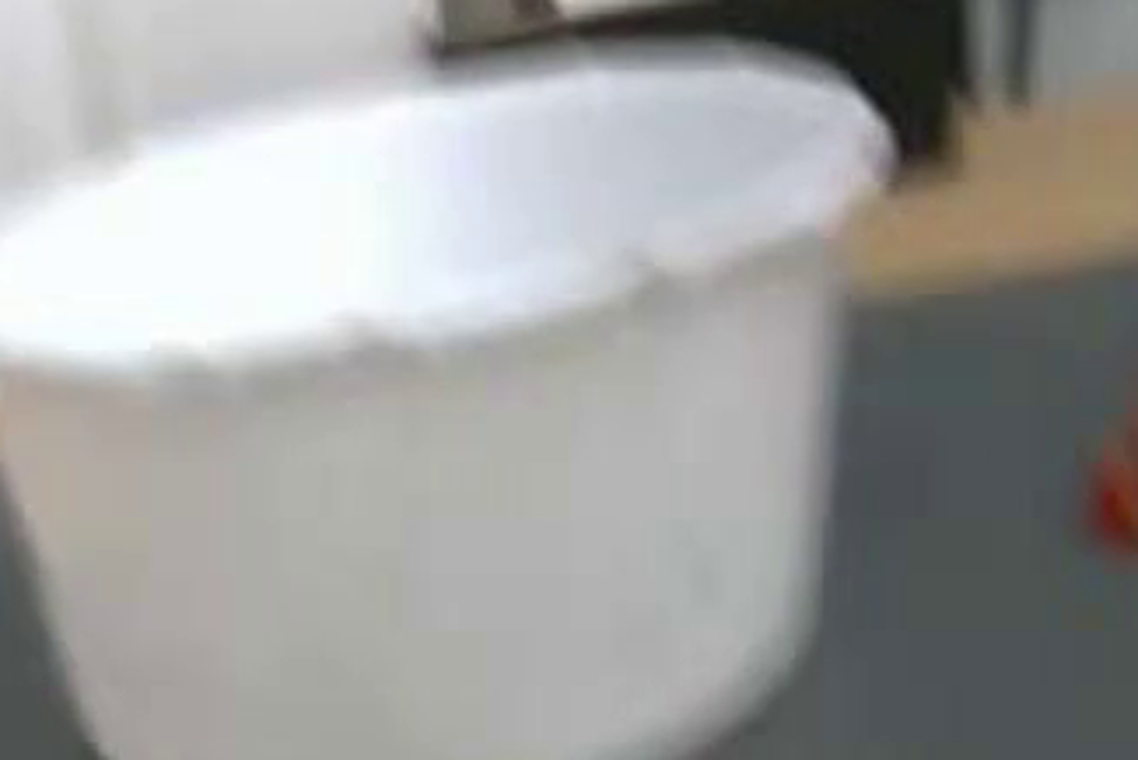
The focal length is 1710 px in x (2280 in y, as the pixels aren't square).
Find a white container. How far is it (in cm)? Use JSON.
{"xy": [418, 401], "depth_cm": 33.1}
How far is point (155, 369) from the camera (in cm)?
33.6
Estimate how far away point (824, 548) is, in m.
0.43
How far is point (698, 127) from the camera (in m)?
0.50
